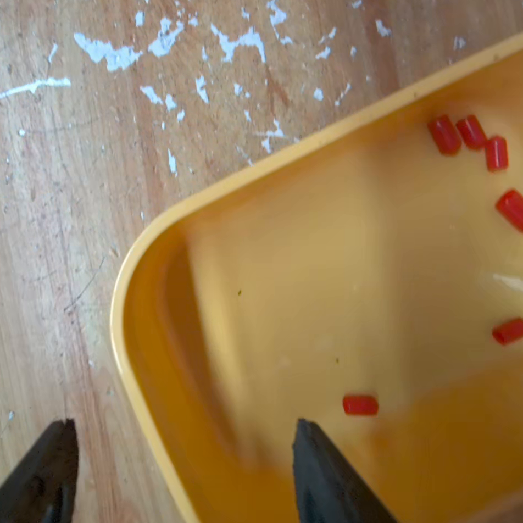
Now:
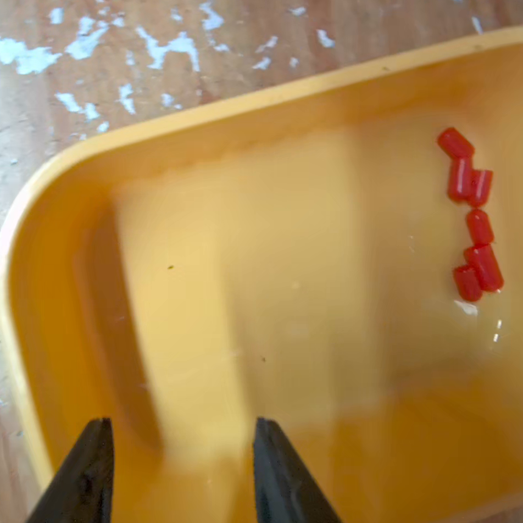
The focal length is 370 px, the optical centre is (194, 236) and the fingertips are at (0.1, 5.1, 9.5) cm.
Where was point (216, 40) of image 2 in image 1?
[281, 34]
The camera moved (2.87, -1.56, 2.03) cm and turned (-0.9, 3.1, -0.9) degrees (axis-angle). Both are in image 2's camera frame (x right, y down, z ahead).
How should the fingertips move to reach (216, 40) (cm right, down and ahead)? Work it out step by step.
Match in image 1: (281, 34)
Lens distortion: small
Without the rotation = (281, 34) rotated by (0.9, -3.1, 0.9) degrees = (264, 30)
Disparity in x = 264 - 216 = 48 px
Pixels from centre = 264 - 194 = 70 px
Depth = (focal length * move right - pixels from centre * move ahead) / disparity = (370 * 2.87 - 70 * 2.03) / 48 = (1061.9 - 142.1) / 48 = 919.8 / 48 = 19.2 cm
Right of the camera ~ 1.2 cm
Down from the camera ~ -9.4 cm
Offset = (right, down, depth) - fingertips = (1.2, -9.4, 19.2) - (0.1, 5.1, 9.5) = (1.1, -14.5, 9.7) cm
Between the fingers? no
